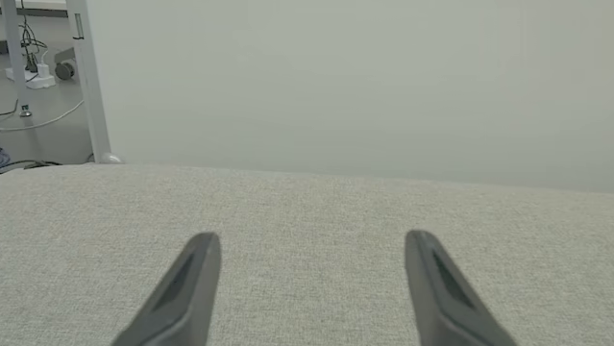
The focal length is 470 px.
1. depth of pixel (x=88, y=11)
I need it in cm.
64.7 cm.
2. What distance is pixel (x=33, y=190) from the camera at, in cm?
42.5 cm.
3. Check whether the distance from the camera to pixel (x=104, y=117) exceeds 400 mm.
Yep.
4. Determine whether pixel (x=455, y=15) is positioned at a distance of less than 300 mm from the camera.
Nope.
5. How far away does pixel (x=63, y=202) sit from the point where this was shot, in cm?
40.5 cm.
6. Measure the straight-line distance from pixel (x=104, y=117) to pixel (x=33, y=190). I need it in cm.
32.2 cm.
